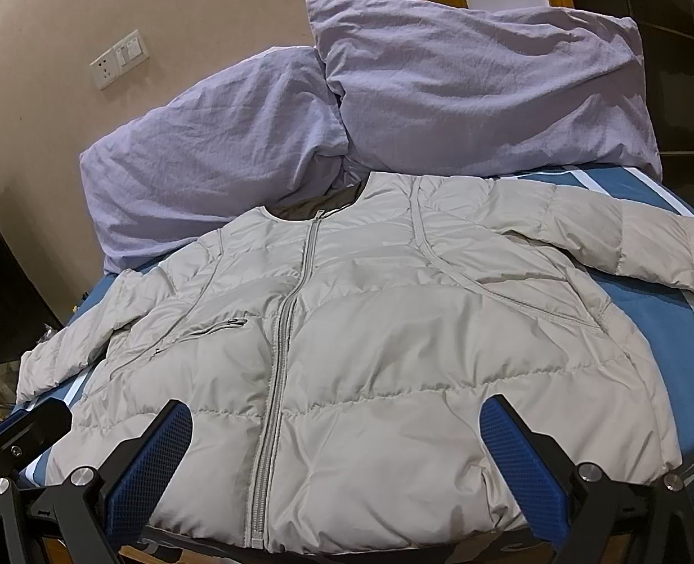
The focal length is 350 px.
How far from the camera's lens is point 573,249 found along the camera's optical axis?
31.0 centimetres

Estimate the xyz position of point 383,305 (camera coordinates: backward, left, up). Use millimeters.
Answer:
(-291, -31, -19)

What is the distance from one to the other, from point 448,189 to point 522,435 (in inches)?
18.22

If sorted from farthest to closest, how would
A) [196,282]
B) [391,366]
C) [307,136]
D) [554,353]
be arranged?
1. [307,136]
2. [196,282]
3. [391,366]
4. [554,353]

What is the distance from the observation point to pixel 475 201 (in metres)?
0.454

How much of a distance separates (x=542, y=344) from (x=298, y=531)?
0.651 feet

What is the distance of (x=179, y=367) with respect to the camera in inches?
11.30

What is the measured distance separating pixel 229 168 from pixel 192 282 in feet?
0.769

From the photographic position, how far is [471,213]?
433 millimetres

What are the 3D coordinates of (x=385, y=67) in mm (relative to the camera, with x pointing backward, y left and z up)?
(-490, -66, 352)

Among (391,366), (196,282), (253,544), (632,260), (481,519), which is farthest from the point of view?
(196,282)

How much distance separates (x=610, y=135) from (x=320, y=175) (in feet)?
1.801

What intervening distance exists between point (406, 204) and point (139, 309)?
1.389 feet

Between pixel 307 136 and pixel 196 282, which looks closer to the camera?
pixel 196 282

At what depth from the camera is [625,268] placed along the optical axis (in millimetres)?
276

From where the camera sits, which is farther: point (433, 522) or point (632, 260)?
point (632, 260)

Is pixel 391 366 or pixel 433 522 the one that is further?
pixel 391 366

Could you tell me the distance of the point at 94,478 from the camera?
0.187 feet

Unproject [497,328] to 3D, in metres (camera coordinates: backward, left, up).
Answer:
(-0.232, -0.109, -0.032)

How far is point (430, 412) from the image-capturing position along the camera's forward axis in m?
0.203

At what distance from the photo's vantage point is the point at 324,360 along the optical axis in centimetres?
26.4

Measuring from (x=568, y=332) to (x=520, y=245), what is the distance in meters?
0.125

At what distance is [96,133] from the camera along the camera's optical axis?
670 millimetres
